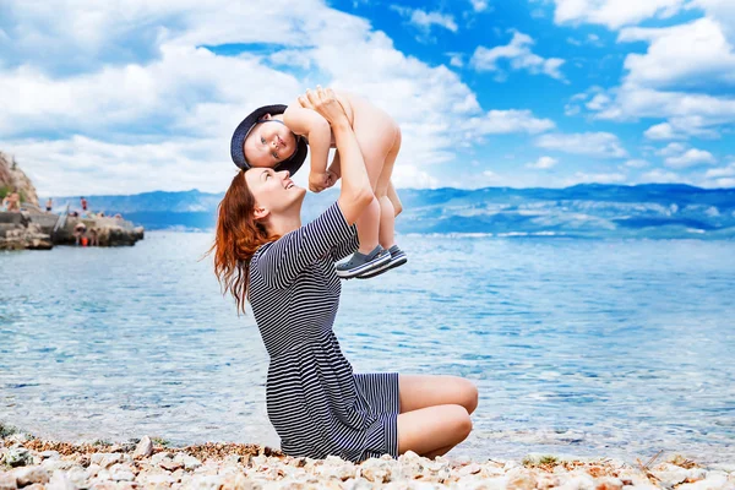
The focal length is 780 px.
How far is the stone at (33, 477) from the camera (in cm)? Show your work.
Opposite edges: (15, 478), (48, 473)
True span ≈ 10.3 cm
Apparent span = √((48 − 15)² + (478 − 473)²) = 33 px
Depth = focal length × true span ÷ apparent span = 780 × 10.3 ÷ 33 = 243.5 cm
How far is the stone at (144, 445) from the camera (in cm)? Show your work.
Opposite edges: (144, 436), (143, 457)
True span ≈ 9.1 cm
Apparent span = √((144 − 143)² + (457 − 436)²) = 21 px
Depth = focal length × true span ÷ apparent span = 780 × 9.1 ÷ 21 = 338.0 cm
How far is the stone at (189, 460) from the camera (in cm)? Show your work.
Opposite edges: (176, 454), (198, 467)
True span ≈ 10.1 cm
Apparent span = √((198 − 176)² + (467 − 454)²) = 26 px
Depth = focal length × true span ÷ apparent span = 780 × 10.1 ÷ 26 = 303.0 cm
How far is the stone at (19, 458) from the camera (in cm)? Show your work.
Opposite edges: (3, 457), (31, 457)
True span ≈ 10.7 cm
Apparent span = 31 − 3 = 28 px
Depth = focal length × true span ÷ apparent span = 780 × 10.7 ÷ 28 = 298.1 cm
